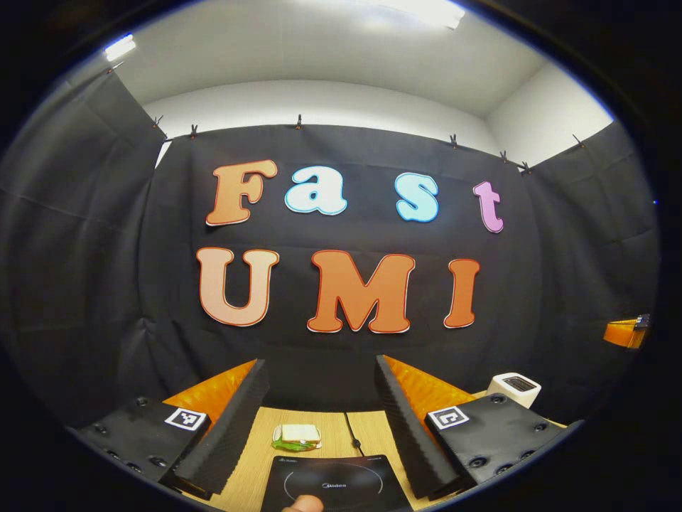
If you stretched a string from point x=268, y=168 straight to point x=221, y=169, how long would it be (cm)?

The segment joining point x=268, y=168 and point x=221, y=169 has a length of 21.9 cm.

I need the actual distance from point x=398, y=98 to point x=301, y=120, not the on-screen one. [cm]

Point x=301, y=120 lies at a distance from point x=398, y=98 of about 73.7 cm.

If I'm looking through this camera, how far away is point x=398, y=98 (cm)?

As far as I can tell, point x=398, y=98 is 115.9 cm from the camera.

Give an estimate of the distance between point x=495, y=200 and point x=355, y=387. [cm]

Point x=355, y=387 lies at a distance from point x=495, y=200 of about 103.4 cm.

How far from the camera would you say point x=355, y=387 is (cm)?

Point x=355, y=387 has a depth from the camera of 70.0 cm.

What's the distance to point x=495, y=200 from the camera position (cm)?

As far as I can tell, point x=495, y=200 is 80.9 cm from the camera.

